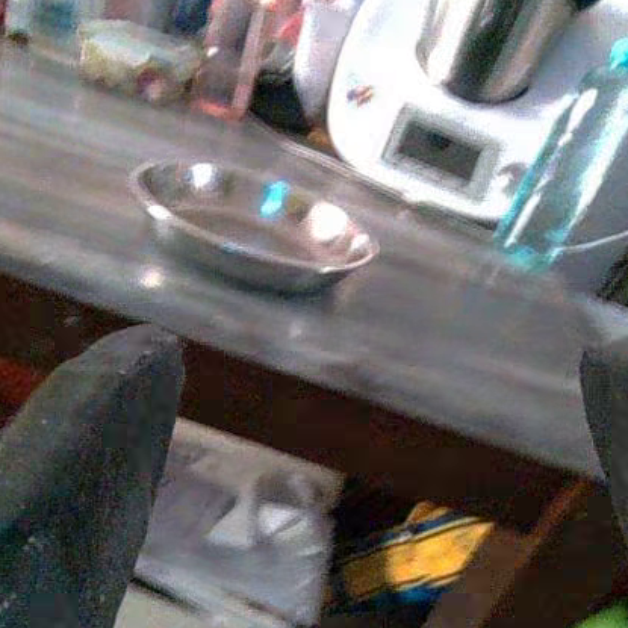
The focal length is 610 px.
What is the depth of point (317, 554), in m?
0.79
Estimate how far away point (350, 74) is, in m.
0.70
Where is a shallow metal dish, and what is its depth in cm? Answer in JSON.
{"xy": [251, 227], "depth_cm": 42.1}
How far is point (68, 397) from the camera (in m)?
0.07
